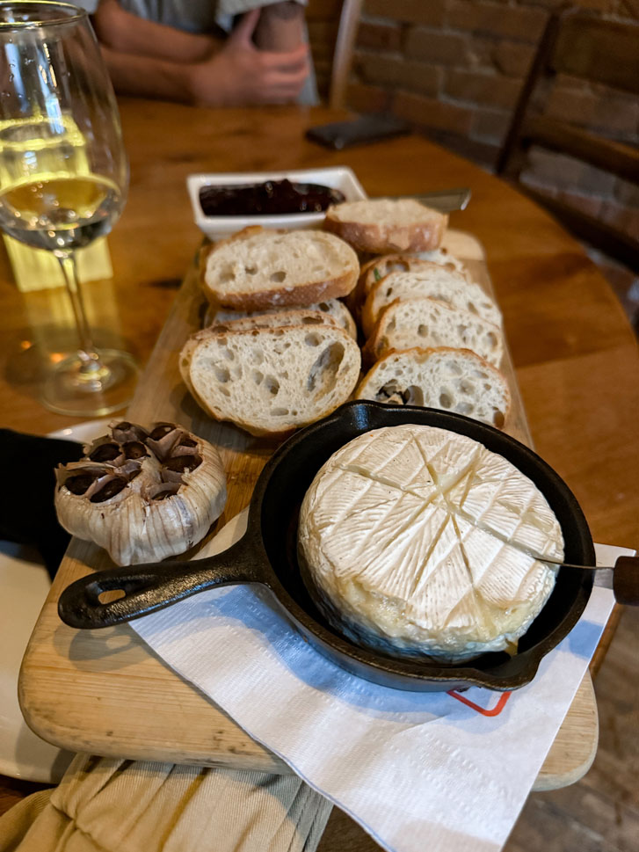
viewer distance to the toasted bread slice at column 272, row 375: 0.44 m.
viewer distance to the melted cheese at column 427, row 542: 0.33 m.
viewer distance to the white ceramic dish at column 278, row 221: 0.53 m.
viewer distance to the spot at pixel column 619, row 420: 0.46 m.
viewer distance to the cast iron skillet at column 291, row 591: 0.34 m.
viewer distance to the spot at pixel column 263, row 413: 0.43 m.
